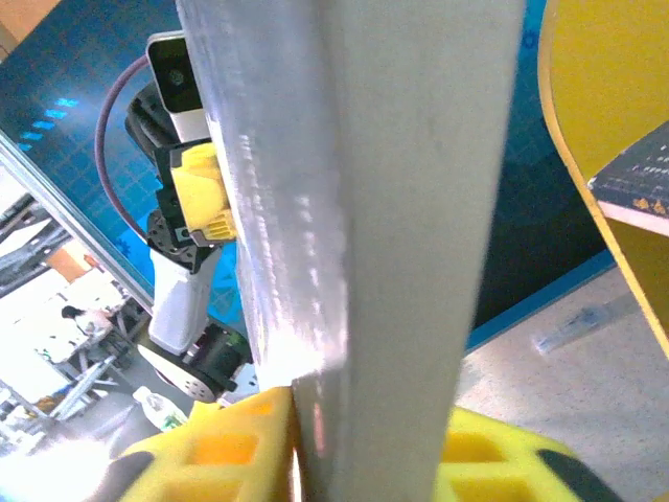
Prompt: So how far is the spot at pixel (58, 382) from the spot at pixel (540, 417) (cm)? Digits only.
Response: 435.0

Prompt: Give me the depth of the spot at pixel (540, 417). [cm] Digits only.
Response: 60.6

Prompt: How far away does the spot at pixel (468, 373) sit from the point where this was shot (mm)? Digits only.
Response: 771

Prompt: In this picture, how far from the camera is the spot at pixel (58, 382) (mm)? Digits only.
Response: 3737

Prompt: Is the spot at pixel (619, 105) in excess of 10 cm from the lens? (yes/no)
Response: yes

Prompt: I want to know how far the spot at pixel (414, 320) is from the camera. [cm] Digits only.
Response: 4.9

